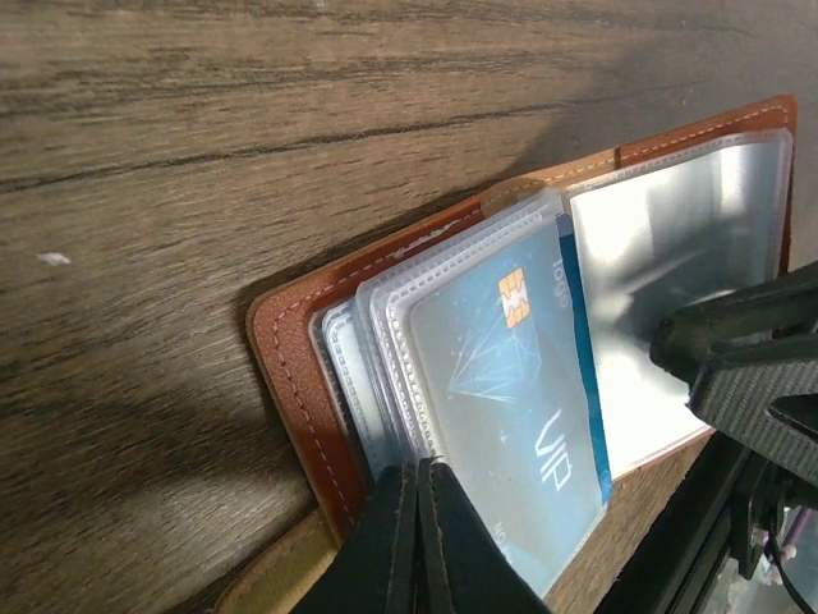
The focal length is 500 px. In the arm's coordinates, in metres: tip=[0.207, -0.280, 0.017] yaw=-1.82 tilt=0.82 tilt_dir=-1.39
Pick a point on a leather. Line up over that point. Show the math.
Leather: pixel (279, 314)
Going straight down, the gripper lands at: (380, 475)
Offset right in the image ≈ -0.024 m
Offset up in the image ≈ 0.036 m
Image right, in the arm's axes = (cos(yaw), sin(yaw)) = (cos(-1.82), sin(-1.82)) = (-0.247, -0.969)
Image up, in the arm's axes = (-sin(yaw), cos(yaw)) = (0.969, -0.247)
Move = offset right · image right + offset up · image up = -0.024 · (-0.247, -0.969) + 0.036 · (0.969, -0.247) = (0.041, 0.014) m
Goal = tip + move = (0.207, -0.280) + (0.041, 0.014) = (0.248, -0.266) m
Distance to move = √(0.041² + 0.014²) = 0.043 m
Lined up before moving (within 0.02 m)? 0.043 ≥ 0.02, so no
